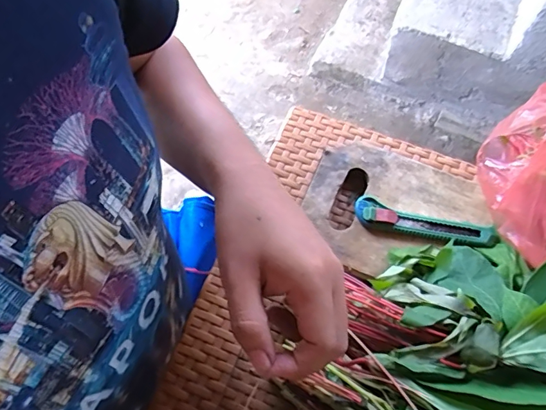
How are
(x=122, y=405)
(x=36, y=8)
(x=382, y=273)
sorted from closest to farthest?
(x=36, y=8)
(x=122, y=405)
(x=382, y=273)

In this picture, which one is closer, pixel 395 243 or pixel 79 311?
pixel 79 311

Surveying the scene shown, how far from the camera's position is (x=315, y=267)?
28.9 cm

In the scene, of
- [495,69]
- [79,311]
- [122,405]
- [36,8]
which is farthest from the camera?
[495,69]

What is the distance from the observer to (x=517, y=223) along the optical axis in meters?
0.403

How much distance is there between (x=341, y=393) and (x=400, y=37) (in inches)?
48.43

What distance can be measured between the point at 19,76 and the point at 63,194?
5.9 cm

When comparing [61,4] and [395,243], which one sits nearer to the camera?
[61,4]

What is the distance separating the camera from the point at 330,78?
159.6cm

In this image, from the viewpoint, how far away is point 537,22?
1.157 m

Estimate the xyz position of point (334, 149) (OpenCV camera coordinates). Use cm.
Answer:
(7.1, -6.4, 51.9)

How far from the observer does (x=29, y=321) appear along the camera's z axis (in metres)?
0.232

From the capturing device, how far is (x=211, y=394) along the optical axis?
402 millimetres

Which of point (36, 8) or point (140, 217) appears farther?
point (140, 217)

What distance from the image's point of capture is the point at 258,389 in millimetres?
413

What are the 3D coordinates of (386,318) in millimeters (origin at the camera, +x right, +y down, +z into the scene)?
(97, 96, 383)

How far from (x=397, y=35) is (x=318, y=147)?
0.957 metres

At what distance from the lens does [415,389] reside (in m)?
0.340

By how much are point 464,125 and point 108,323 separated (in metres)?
1.455

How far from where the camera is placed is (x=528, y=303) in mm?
361

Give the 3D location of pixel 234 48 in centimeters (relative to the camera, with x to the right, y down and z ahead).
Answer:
(-14.6, -59.0, 169.9)

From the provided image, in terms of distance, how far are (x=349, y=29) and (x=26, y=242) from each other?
1.640m

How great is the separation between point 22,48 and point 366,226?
35.6 centimetres
